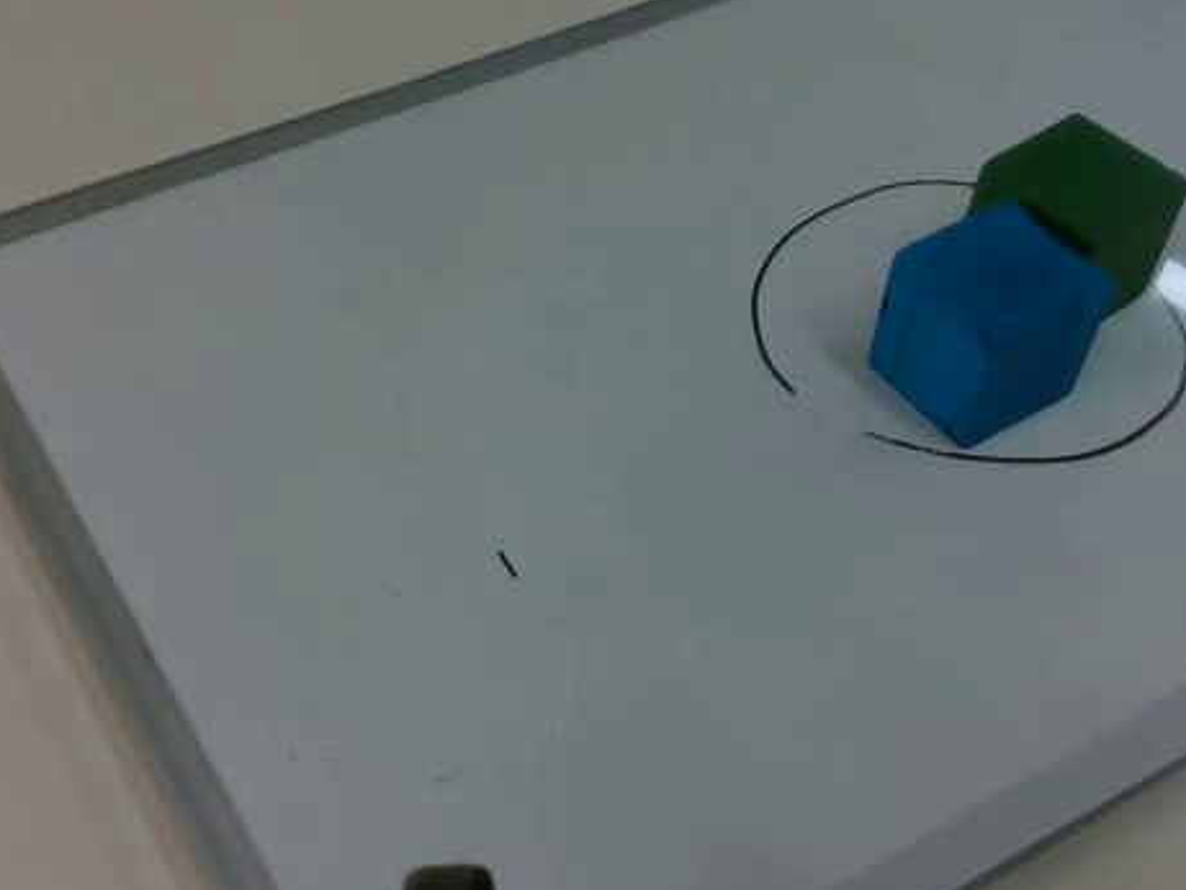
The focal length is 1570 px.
Query: Is it wrong to say that the green cube near column 1104, row 194 sits right of the circle from the camera's point of view?
Result: no
Query: Would a person facing the camera need to reach to their left to get the green cube near column 1104, row 194?
Result: yes
